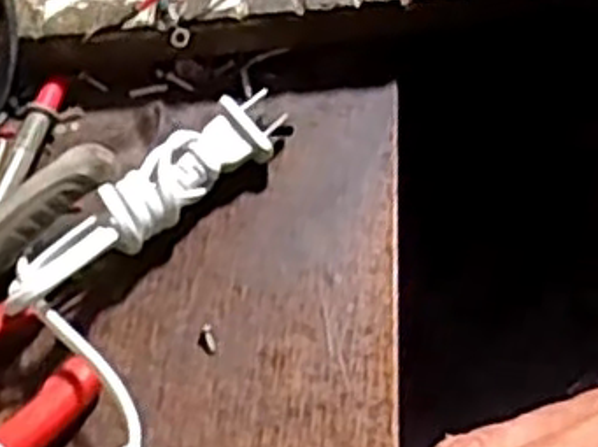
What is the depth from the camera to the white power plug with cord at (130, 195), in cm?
36.5
